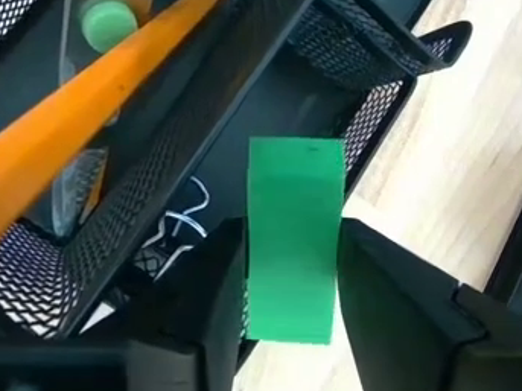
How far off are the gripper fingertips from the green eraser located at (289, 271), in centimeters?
0.9 centimeters.
